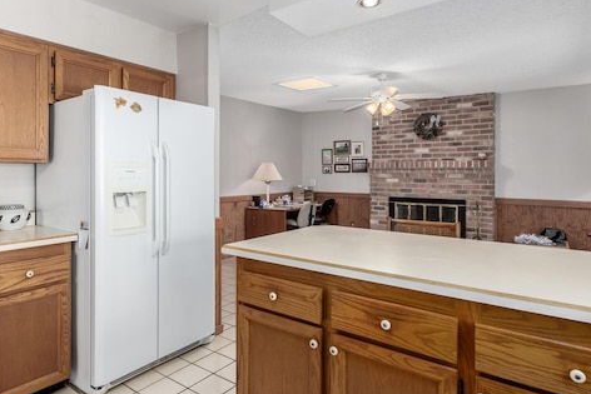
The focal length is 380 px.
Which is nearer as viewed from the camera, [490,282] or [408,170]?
[490,282]

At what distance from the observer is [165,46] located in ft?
9.72

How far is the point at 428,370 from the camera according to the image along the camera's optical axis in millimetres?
1325

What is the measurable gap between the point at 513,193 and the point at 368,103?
287 cm

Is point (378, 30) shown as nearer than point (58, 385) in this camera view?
No

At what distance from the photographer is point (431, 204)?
20.0 ft

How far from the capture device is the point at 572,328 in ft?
3.64

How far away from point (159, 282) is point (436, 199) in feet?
15.8

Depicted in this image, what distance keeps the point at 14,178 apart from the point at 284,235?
183 cm

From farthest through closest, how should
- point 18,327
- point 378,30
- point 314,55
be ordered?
point 314,55, point 378,30, point 18,327

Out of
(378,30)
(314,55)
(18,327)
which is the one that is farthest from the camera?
(314,55)

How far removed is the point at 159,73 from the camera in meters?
2.93

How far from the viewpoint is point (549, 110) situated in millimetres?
5407

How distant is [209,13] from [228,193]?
3.32m

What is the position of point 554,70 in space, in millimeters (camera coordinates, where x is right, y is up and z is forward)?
(2980, 1477, 4492)

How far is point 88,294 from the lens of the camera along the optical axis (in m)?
2.09

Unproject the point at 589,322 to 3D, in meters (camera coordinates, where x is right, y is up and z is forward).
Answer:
(0.76, -0.32, 1.06)

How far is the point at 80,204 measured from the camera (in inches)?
82.6

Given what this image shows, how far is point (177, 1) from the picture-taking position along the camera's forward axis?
2.46 meters

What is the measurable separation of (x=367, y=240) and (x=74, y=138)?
1767mm

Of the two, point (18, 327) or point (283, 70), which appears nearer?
point (18, 327)

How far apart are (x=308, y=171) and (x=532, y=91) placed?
381cm

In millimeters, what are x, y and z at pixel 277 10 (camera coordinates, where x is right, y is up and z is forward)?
(-101, 1015, 1986)
